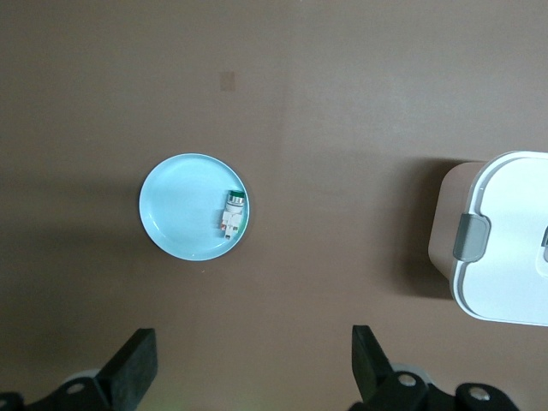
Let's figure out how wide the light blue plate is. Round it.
19cm
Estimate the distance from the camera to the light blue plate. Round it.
I'd estimate 57cm.
